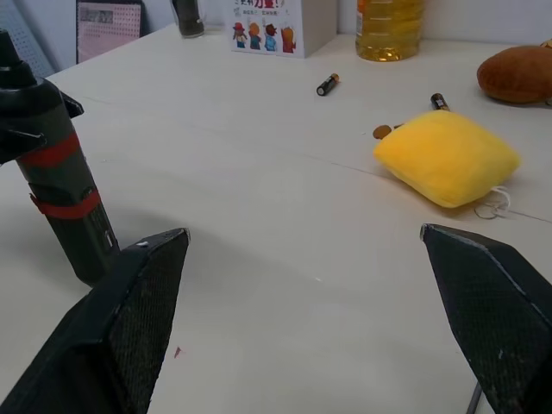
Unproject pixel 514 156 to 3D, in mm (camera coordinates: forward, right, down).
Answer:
(279, 201, -42)

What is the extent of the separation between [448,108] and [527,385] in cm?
40.3

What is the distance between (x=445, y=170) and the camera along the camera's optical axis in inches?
10.37

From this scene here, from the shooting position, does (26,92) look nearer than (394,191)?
Yes

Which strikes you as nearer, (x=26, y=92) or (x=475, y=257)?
(x=475, y=257)

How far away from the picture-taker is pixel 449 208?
0.934ft

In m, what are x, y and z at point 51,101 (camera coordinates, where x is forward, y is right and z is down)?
(0.187, -0.123, -0.059)

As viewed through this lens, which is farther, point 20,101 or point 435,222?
point 435,222

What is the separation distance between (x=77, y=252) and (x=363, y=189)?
24.3cm

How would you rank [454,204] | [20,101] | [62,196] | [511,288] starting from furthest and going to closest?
[454,204]
[62,196]
[20,101]
[511,288]

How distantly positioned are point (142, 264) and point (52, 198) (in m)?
0.18

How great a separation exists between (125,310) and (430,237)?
0.270ft

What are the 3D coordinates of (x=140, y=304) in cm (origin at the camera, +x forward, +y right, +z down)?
(6.7, -2.6, 1.9)

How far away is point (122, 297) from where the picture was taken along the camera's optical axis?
0.206 feet

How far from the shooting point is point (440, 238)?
0.306 ft

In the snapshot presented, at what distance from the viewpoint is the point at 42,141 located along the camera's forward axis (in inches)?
7.41

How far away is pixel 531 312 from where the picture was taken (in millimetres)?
60

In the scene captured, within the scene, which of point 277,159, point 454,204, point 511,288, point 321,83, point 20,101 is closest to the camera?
point 511,288

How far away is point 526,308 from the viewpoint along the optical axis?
0.201 ft

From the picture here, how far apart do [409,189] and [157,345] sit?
0.922 feet

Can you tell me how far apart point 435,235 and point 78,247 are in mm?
237

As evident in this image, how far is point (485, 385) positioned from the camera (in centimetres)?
7.2

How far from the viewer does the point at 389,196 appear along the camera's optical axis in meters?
0.30
